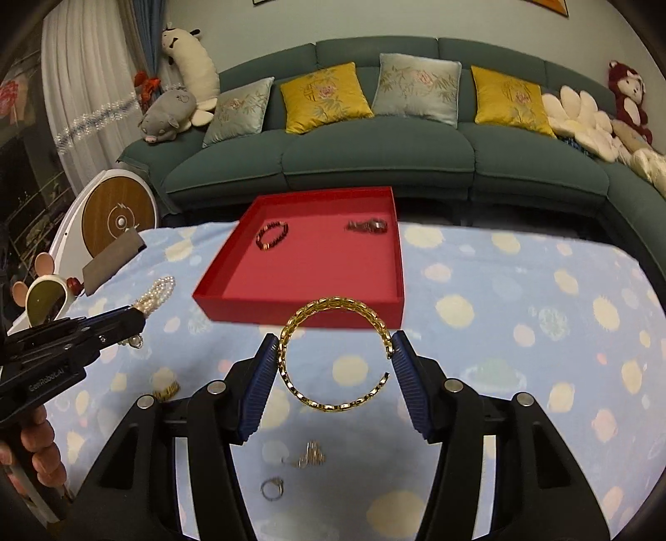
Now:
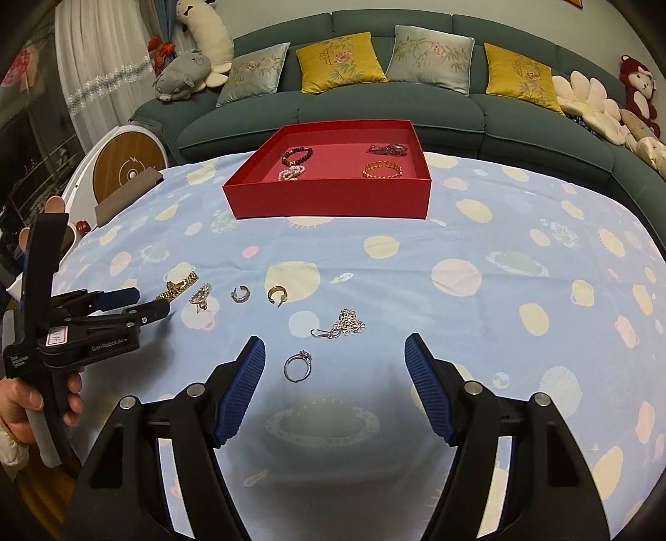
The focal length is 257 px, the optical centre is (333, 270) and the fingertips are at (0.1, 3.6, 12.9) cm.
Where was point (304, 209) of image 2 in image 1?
[276, 317]
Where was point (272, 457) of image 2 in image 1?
out of view
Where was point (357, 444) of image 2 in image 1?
out of view
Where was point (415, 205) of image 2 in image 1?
[387, 321]
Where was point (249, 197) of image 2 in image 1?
[219, 303]
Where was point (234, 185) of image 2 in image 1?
[200, 296]
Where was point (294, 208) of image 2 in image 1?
[265, 316]
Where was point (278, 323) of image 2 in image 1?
[253, 449]
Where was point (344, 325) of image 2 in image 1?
[311, 457]
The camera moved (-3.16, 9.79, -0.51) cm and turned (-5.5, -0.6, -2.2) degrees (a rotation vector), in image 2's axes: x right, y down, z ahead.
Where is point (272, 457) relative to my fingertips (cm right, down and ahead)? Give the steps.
Match in image 1: out of view, so can't triangulate
Depth by eye: about 13.2 cm
Right of the camera: about -4.0 cm
Down from the camera: about 12.3 cm
Offset = (right, down, depth) - fingertips = (-4.0, 12.3, 13.2) - (0.1, 3.6, 12.9) = (-4.1, 8.7, 0.3) cm
Is that point where the fingertips would close? no
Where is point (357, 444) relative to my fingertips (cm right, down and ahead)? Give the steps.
Match in image 1: out of view, so can't triangulate
Depth by eye: about 13.4 cm
Right of the camera: about 1.5 cm
Down from the camera: about 11.0 cm
Offset = (right, down, depth) - fingertips = (1.5, 11.0, 13.4) - (0.1, 3.6, 12.9) = (1.4, 7.4, 0.5) cm
Is that point where the fingertips would close? no
